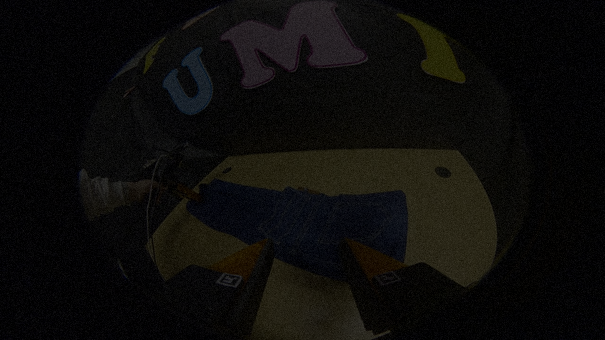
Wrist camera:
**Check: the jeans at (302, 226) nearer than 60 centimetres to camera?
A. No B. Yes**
B. Yes

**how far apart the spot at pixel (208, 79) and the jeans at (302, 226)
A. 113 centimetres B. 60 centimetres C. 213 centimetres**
B. 60 centimetres

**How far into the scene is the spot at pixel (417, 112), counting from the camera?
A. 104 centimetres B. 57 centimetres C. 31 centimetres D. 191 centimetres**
C. 31 centimetres

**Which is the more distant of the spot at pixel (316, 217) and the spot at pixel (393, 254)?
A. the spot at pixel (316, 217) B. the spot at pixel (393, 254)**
A. the spot at pixel (316, 217)

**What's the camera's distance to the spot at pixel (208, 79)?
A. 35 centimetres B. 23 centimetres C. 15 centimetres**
A. 35 centimetres

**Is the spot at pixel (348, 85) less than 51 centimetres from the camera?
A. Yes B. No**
A. Yes

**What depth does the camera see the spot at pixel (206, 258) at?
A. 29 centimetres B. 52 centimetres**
A. 29 centimetres

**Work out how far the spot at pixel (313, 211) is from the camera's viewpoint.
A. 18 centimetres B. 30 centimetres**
B. 30 centimetres

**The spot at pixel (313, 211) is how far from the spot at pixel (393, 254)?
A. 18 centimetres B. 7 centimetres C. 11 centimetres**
A. 18 centimetres

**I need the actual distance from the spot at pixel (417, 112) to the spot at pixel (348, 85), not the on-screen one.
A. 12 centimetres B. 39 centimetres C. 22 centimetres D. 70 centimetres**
C. 22 centimetres

